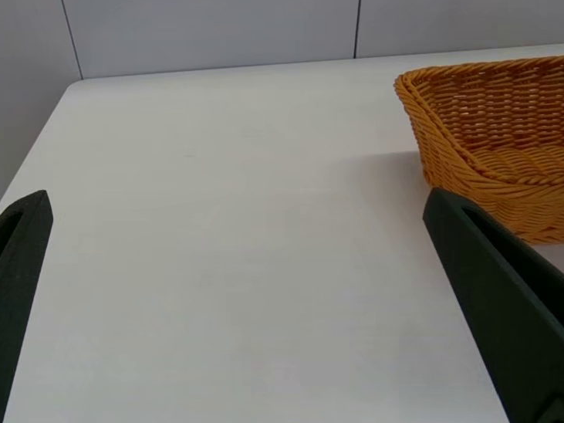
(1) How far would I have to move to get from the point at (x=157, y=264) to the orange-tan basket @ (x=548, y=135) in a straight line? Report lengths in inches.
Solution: About 15.6 in, straight-line.
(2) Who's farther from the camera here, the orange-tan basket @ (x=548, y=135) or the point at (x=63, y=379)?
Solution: It would be the orange-tan basket @ (x=548, y=135).
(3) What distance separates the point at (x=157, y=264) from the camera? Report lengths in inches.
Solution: About 15.9 in from the camera.
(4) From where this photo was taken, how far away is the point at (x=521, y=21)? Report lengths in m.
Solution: Roughly 0.735 m.
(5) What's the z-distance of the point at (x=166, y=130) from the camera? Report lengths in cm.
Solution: Depth: 57.2 cm.
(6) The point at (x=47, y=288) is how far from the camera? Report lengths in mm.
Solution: Looks like 381 mm.
